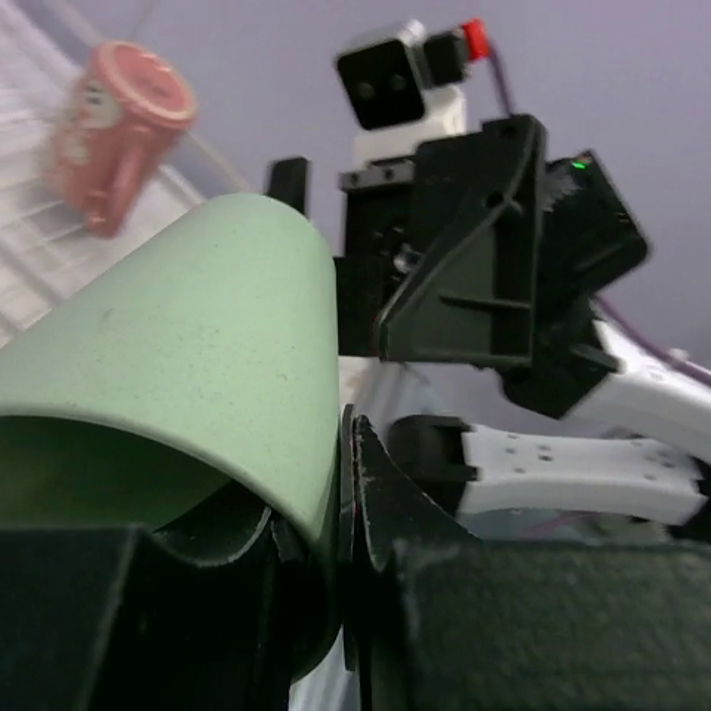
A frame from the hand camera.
> Direction in the image for moving the light green cup seen at (181, 376) to the pale pink cup seen at (132, 107)? Select up or down.
A) up
B) down
A
> If a person carried the pale pink cup seen at (132, 107) to the light green cup seen at (181, 376), would they be moving it farther from the camera or closer to the camera?
A) closer
B) farther
A
